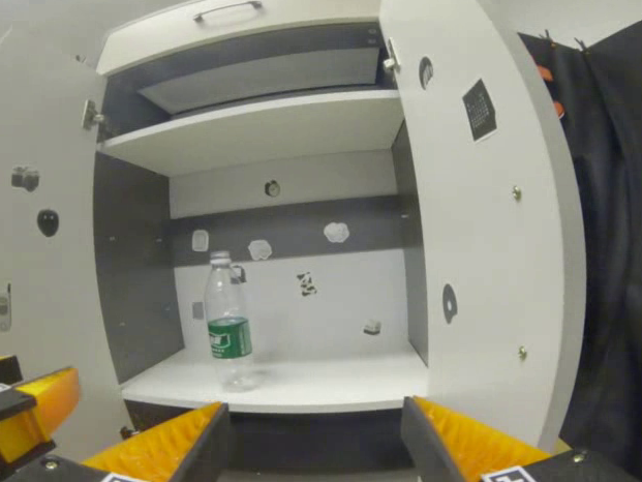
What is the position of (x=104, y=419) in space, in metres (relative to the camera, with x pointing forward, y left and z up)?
(0.330, 0.311, -0.282)

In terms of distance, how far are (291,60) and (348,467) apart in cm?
84.6

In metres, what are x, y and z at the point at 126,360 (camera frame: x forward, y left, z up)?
(0.438, 0.319, -0.215)

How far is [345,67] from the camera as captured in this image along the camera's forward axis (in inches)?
22.09

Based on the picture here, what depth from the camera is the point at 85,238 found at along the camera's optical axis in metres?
0.382

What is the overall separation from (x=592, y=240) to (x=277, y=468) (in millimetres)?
1006

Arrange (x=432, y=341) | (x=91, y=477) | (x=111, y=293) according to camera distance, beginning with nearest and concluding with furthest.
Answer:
(x=91, y=477) < (x=432, y=341) < (x=111, y=293)

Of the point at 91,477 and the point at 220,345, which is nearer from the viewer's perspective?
the point at 91,477

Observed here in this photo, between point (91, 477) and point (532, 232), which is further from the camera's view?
point (532, 232)

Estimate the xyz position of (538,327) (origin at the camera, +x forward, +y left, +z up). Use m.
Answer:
(0.143, -0.117, -0.049)

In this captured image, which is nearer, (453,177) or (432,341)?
(453,177)

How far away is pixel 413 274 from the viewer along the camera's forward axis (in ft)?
1.846

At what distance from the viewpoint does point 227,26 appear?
392 mm

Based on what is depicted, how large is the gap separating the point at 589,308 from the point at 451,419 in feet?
3.040

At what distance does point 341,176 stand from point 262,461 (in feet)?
2.190

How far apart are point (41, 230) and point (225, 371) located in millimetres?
330

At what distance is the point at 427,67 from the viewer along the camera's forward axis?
268mm

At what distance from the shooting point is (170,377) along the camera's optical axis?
1.519 feet

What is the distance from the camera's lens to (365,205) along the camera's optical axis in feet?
2.130

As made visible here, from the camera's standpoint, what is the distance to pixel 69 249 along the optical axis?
346 mm

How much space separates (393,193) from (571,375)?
1.838 ft

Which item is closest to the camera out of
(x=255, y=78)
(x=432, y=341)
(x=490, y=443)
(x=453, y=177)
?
(x=490, y=443)

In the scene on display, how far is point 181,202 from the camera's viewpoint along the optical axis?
2.184 feet
